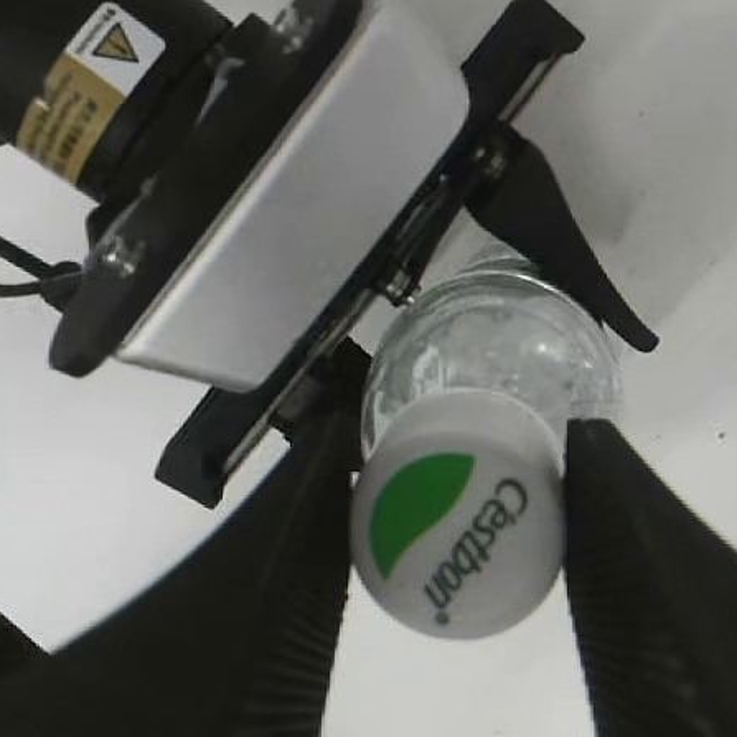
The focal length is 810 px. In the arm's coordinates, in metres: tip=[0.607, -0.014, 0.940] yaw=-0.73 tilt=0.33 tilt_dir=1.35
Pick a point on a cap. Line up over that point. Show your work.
Cap: pixel (457, 535)
Going straight down, the gripper lands at: (461, 480)
Offset right in the picture ≈ 0.002 m
Offset up in the picture ≈ -0.001 m
Picture right, in the arm's axes = (cos(yaw), sin(yaw)) = (cos(-0.73), sin(-0.73)) = (0.745, -0.667)
Picture up, in the arm's axes = (-sin(yaw), cos(yaw)) = (0.667, 0.745)
Move = offset right * picture right + offset up * picture up = 0.002 * (0.745, -0.667) + (-0.001) * (0.667, 0.745) = (0.001, -0.002) m
Target = tip + move = (0.607, -0.014) + (0.001, -0.002) = (0.608, -0.016) m
Distance to move = sqrt(0.001^2 + (-0.002)^2) = 0.002 m
Lined up already (within 0.02 m)? 0.002 < 0.02, so yes
